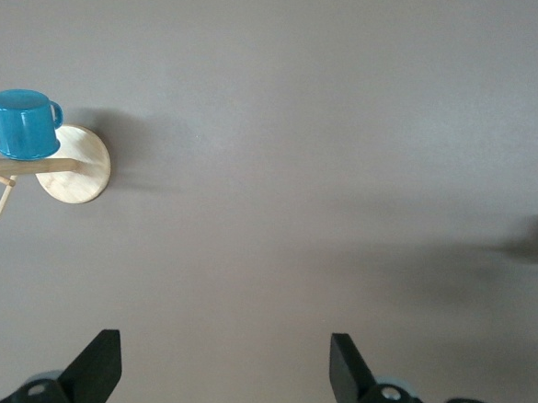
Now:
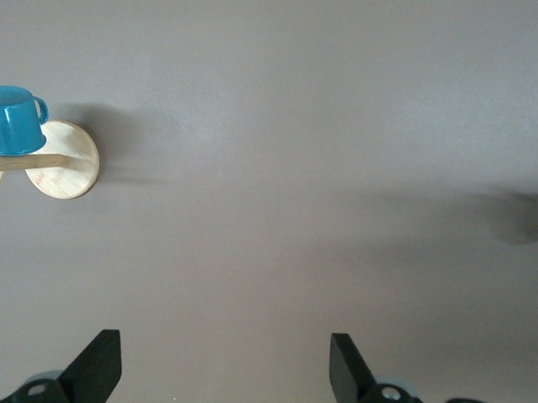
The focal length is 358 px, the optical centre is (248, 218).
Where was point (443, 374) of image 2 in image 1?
[450, 392]
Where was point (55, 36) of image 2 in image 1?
[72, 40]
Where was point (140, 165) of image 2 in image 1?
[151, 172]
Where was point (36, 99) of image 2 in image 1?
[52, 104]
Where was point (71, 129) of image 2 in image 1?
[83, 134]
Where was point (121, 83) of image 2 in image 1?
[136, 89]
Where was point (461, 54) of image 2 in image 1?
[477, 73]
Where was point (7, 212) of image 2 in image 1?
[15, 214]
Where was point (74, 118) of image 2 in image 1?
[87, 123]
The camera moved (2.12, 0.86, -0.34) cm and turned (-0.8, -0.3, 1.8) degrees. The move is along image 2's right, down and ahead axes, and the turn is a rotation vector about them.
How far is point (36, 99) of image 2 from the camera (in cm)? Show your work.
In image 1: (52, 104)
Lens distortion: small
With the camera's turn undone = (52, 104) rotated by (0.8, 0.3, -1.8) degrees = (50, 105)
Disparity in x = 50 - 36 = 14 px
Pixels from centre = 50 - 248 = -198 px
Depth = (focal length * move right - pixels from centre * move ahead) / disparity = (358 * 2.12 - (-198) * (-0.34)) / 14 = (758.96 - 67.32) / 14 = 691.64 / 14 = 49.4 cm
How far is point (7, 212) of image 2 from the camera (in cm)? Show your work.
In image 1: (15, 214)
Lens distortion: small
With the camera's turn undone = (15, 214) rotated by (0.8, 0.3, -1.8) degrees = (18, 216)
Disparity in x = 18 - 7 = 11 px
Pixels from centre = 18 - 248 = -230 px
Depth = (focal length * move right - pixels from centre * move ahead) / disparity = (358 * 2.12 - (-230) * (-0.34)) / 11 = (758.96 - 78.2) / 11 = 680.76 / 11 = 61.9 cm
